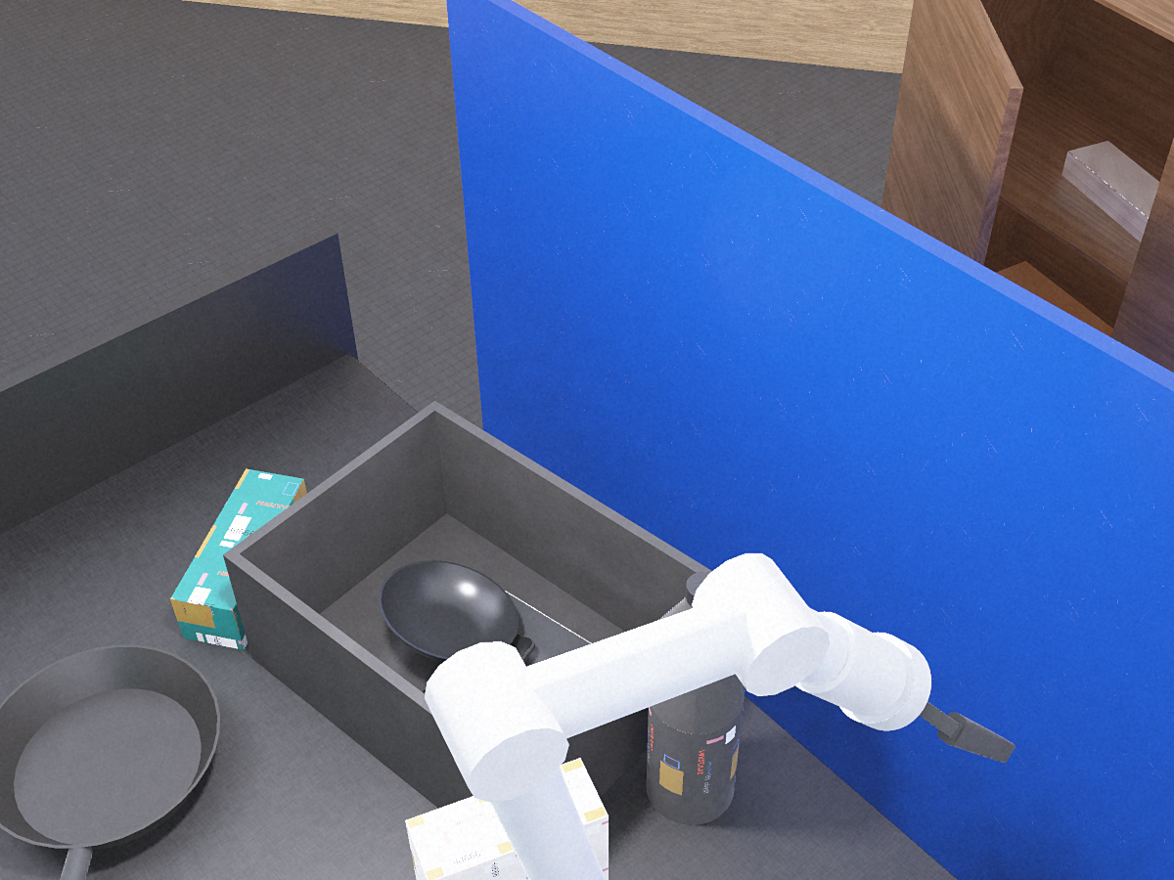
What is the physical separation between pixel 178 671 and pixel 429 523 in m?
0.337

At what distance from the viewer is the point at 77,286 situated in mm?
3284

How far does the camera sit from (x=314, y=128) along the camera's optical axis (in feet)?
12.321

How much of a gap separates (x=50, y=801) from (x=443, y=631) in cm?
42.5

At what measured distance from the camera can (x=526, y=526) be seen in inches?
62.79

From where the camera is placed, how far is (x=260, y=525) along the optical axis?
63.27 inches

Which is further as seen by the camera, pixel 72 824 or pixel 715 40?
pixel 715 40

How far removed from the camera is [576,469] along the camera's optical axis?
6.758 ft

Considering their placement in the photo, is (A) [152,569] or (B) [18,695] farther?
(A) [152,569]

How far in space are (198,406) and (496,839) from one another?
840 millimetres

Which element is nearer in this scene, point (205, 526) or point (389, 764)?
point (389, 764)

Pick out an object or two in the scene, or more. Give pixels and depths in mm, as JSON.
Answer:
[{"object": "pan", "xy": [103, 749], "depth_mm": 1473}]

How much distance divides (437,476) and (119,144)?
8.007 feet

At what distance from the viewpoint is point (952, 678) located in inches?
62.76

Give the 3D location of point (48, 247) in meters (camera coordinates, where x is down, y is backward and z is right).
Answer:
(-0.454, -3.391, -1.273)

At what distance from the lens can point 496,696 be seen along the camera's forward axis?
812 millimetres

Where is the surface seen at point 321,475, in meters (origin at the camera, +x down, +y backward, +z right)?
(0.044, -1.759, -0.326)

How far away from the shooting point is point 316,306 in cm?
183.9
